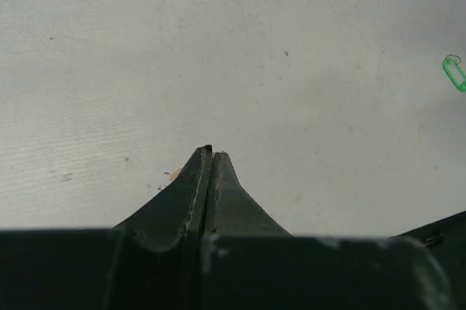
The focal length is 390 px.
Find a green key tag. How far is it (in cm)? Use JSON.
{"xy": [451, 61], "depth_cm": 49.9}
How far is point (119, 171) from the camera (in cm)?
35.4
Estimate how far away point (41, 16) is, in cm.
36.5
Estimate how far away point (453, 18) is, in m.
0.52
